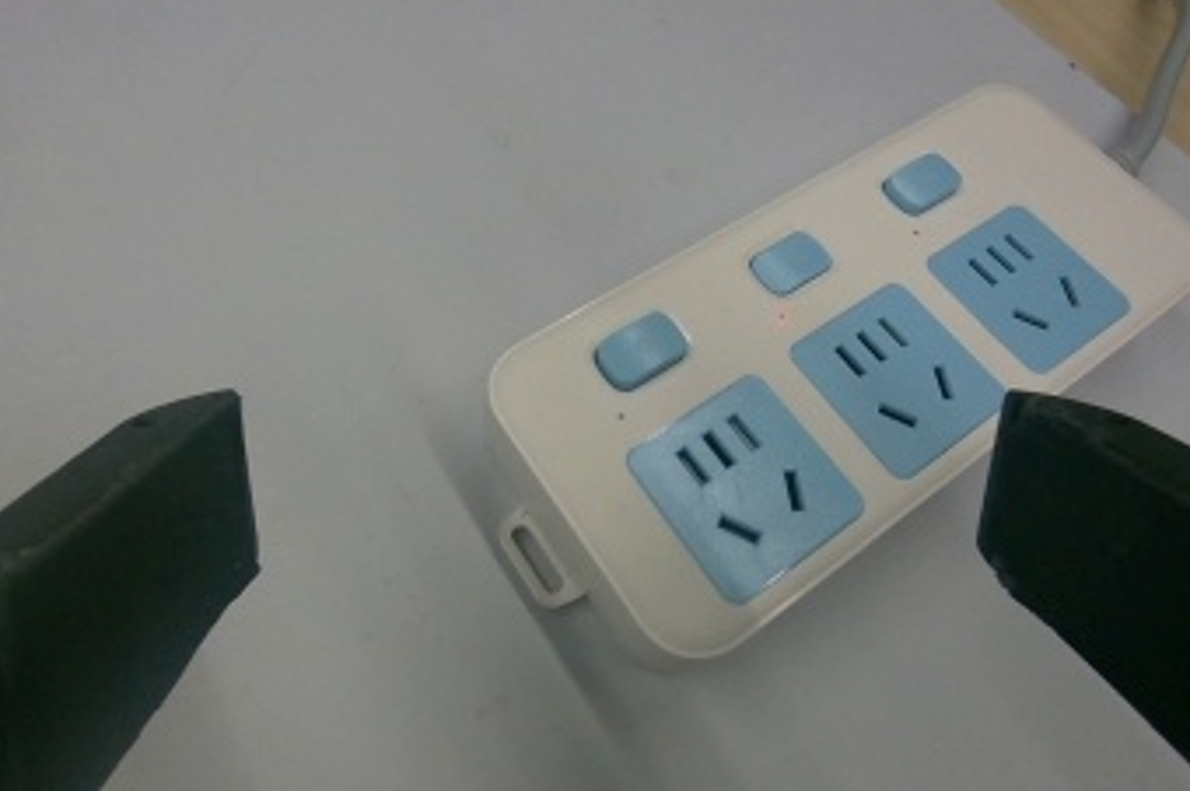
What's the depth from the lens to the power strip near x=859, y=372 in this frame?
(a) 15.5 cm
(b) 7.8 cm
a
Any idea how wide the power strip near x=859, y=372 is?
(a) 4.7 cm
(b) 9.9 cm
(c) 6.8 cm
c
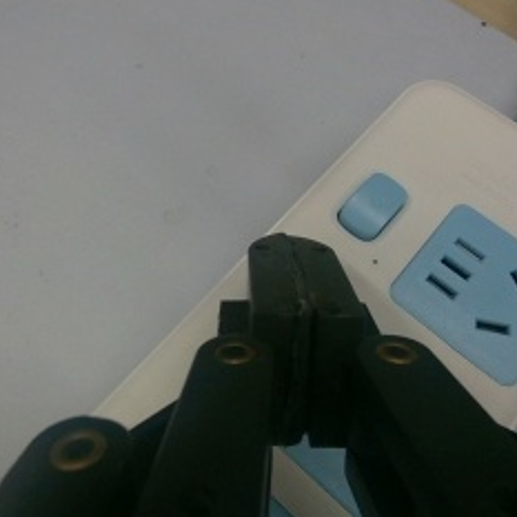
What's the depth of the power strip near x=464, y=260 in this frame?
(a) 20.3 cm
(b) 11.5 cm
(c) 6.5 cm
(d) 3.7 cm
b
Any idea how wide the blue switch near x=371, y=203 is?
1.1 cm
